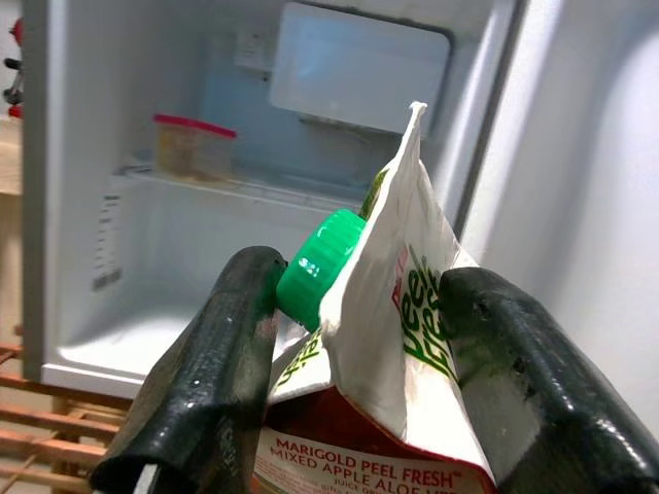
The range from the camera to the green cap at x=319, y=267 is 0.085m.
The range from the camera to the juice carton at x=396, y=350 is 0.082m.
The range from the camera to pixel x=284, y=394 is 0.072m.
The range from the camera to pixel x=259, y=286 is 0.078m.
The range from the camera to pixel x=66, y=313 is 0.432m.
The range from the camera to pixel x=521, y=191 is 0.283m.
